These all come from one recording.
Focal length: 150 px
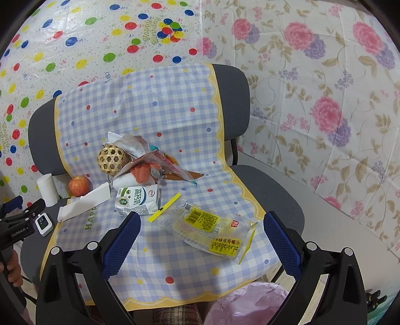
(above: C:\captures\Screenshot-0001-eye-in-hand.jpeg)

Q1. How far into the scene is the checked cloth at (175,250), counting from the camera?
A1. 26.2 centimetres.

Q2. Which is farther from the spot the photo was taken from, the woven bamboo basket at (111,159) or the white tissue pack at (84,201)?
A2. The white tissue pack.

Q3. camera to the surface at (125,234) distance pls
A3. 8.3 centimetres.

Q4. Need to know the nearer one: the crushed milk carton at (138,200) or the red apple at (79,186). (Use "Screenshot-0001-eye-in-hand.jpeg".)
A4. The crushed milk carton.

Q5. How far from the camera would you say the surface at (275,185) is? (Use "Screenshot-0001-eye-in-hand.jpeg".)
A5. 40.5 centimetres.

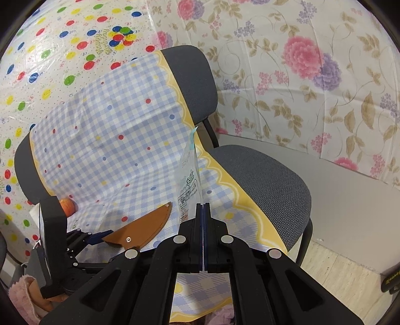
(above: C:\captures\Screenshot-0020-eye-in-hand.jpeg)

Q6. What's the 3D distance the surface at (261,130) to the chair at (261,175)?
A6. 26.0 centimetres.

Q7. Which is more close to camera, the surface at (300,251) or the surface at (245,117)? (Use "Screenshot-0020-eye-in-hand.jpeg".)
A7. The surface at (300,251).

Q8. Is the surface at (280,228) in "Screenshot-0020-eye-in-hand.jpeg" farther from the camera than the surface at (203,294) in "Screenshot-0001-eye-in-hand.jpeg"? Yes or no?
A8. No.

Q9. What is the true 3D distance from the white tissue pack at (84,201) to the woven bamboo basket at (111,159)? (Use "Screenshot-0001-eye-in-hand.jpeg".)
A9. 21.9 centimetres.

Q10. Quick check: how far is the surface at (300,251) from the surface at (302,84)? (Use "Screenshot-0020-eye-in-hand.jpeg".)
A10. 39.0 centimetres.

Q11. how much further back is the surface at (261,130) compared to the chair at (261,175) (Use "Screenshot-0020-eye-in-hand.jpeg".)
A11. 20.0 centimetres.

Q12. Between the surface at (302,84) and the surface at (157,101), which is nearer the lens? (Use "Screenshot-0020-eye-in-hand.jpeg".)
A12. The surface at (302,84).

